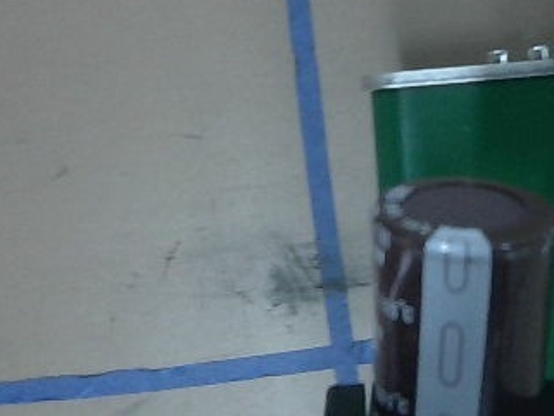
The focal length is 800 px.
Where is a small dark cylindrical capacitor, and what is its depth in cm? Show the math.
Location: (465, 245)
Edges: (376, 351), (544, 356)
Size in the image = sqrt((544 - 376)^2 + (356 - 351)^2) = 168 px
Actual size ≈ 3.0 cm
Distance = focal length * actual size / size in the image = 800 * 3.0 / 168 = 14.3 cm
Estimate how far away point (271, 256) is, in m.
0.348
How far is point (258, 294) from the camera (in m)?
0.349
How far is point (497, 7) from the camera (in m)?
0.337
